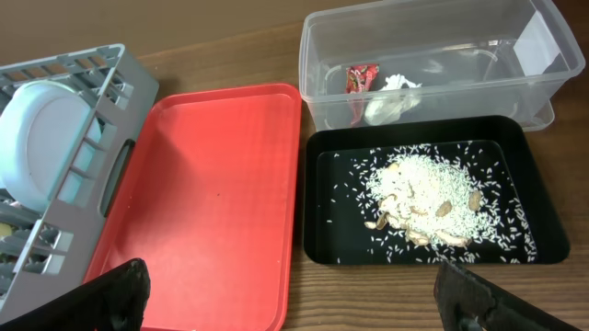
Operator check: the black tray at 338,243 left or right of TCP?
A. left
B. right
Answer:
B.
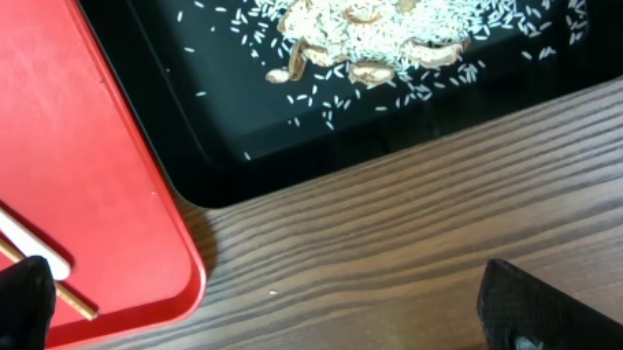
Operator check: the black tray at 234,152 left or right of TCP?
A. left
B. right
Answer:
A.
